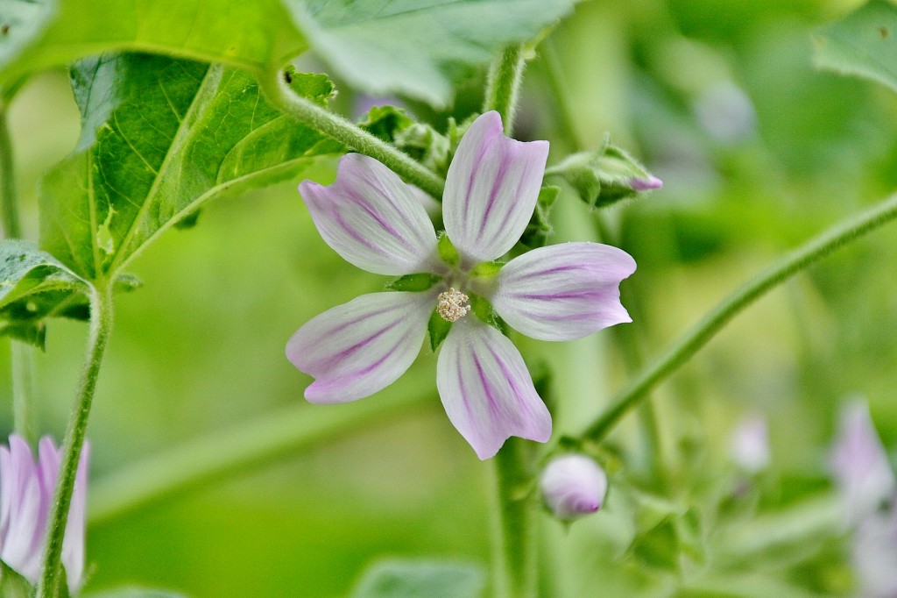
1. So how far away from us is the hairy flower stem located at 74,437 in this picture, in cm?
16.0 cm
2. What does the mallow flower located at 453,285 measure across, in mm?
38 mm
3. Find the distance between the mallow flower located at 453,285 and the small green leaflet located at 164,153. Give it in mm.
37 mm
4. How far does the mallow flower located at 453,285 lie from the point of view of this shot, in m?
0.177 m
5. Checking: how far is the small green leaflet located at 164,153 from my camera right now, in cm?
17.3 cm
